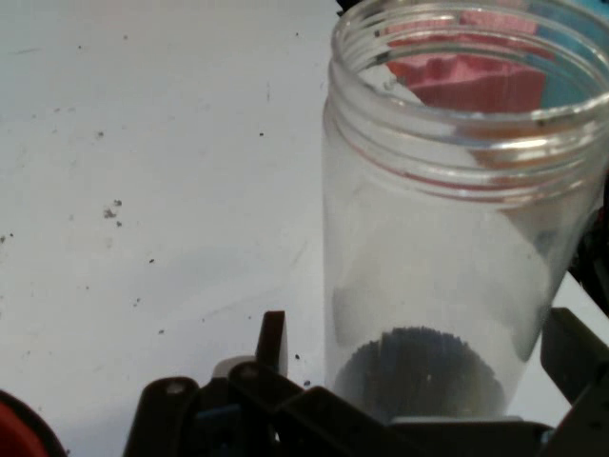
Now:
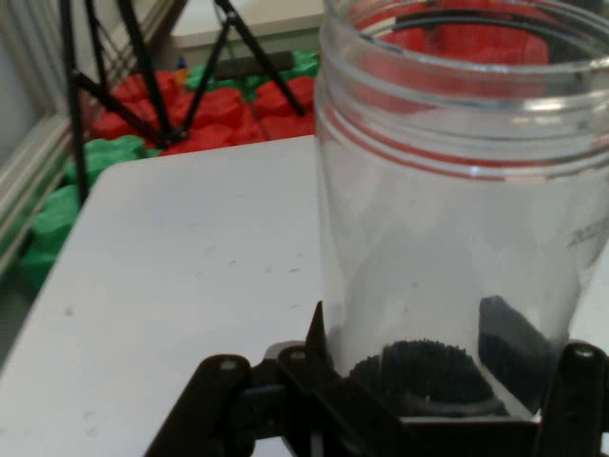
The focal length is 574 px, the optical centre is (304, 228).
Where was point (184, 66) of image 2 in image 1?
out of view
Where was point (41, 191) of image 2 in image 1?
out of view
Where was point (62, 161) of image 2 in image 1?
out of view
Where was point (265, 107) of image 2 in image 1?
out of view
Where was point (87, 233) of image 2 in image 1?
out of view
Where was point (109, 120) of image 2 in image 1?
out of view
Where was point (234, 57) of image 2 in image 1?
out of view
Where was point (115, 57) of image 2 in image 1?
out of view
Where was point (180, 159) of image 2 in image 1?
out of view
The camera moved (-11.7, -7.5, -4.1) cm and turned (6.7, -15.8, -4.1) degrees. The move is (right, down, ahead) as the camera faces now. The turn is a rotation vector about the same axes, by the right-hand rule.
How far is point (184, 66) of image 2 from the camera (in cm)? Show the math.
Match in image 1: out of view, so can't triangulate
Depth: about 171.6 cm
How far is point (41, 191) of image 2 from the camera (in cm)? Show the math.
Match in image 1: out of view, so can't triangulate
Depth: about 85.9 cm
